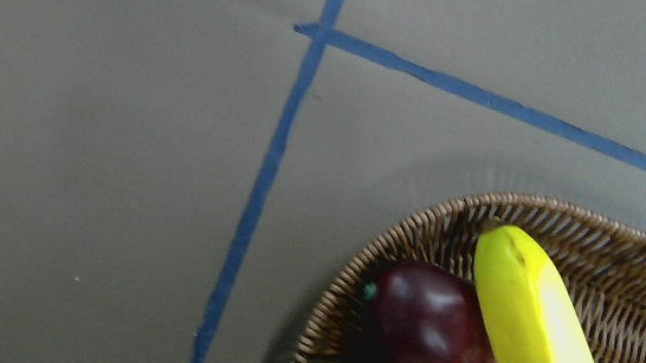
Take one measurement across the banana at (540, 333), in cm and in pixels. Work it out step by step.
Real span ≈ 3.8 cm
Edge pixels: (491, 346), (579, 324)
Span in pixels = √((579 − 491)² + (346 − 324)²) = 91 px
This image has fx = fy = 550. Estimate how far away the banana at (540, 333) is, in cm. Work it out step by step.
Depth = focal length × real span ÷ span in pixels = 550 × 3.8 ÷ 91 = 23.0 cm
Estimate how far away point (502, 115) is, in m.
0.34
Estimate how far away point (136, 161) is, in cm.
30.9
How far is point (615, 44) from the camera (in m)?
0.35
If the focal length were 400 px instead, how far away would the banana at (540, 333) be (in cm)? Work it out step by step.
Depth = focal length × real span ÷ span in pixels = 400 × 3.8 ÷ 91 = 16.7 cm
